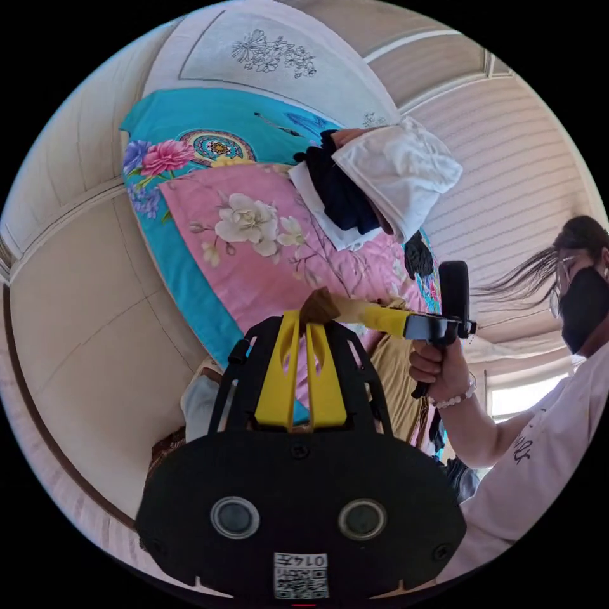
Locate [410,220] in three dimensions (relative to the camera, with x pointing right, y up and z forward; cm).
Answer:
(20.1, 17.8, 29.3)

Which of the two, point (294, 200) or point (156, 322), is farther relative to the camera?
point (156, 322)

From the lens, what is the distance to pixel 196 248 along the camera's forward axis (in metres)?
0.24

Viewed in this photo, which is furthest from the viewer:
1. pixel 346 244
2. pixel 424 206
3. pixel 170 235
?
pixel 346 244

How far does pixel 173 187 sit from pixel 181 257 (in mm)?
133

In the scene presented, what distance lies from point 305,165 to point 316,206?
4.10 inches

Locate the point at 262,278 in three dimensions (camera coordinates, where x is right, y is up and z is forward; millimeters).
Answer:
(-75, 53, 290)

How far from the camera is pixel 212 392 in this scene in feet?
1.71

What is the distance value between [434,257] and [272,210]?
6.182ft

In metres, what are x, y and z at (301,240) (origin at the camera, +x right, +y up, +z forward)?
(-0.015, 0.142, 0.348)

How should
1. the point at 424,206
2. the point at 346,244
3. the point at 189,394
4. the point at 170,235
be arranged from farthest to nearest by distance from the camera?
the point at 189,394, the point at 346,244, the point at 424,206, the point at 170,235

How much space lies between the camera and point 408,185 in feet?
0.85

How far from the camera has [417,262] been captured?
3.024ft

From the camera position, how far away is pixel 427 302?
93.1 centimetres

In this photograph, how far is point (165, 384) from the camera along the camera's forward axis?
567 millimetres

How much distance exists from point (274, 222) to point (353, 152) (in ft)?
0.67

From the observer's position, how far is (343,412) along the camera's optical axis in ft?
0.20

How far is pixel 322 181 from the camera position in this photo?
329mm

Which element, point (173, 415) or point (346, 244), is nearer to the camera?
point (346, 244)

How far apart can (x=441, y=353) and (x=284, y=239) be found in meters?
0.32

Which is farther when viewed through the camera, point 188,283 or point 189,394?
point 189,394

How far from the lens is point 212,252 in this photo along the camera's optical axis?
0.25 metres

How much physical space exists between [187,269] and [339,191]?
0.33m
